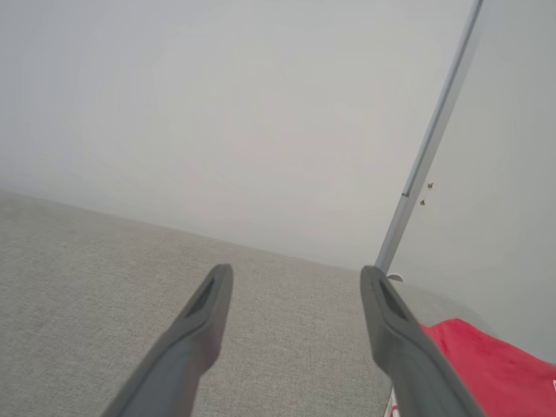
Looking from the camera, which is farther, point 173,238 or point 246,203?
point 246,203

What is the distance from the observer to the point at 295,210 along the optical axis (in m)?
0.629

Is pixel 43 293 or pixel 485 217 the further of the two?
pixel 485 217

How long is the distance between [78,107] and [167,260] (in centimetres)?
37.6

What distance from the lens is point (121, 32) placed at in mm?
531

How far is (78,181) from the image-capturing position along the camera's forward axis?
63.3cm

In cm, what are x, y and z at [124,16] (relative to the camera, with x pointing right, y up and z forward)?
(-24.3, 30.4, 52.2)

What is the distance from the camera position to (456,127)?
0.581 m

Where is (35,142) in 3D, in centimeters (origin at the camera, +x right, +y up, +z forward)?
(-44.9, 12.2, 61.1)

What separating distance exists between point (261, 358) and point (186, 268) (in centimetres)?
15.1

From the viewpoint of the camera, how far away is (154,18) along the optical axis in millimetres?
520

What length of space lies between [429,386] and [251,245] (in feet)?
1.966

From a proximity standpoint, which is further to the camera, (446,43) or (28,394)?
(446,43)

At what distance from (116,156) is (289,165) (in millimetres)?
319

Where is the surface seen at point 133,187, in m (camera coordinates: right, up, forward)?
(-0.275, 0.039, 0.631)

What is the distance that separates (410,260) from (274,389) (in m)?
0.508

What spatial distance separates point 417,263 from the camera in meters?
0.676

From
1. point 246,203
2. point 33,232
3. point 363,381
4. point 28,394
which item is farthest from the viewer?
point 246,203

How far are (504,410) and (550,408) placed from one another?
6.5 centimetres

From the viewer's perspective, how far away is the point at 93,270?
34.7 cm

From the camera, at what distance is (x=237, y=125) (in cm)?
57.9

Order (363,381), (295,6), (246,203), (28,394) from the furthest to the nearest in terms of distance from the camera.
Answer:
(246,203) > (295,6) > (363,381) > (28,394)

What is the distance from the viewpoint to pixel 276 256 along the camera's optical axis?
1.530ft
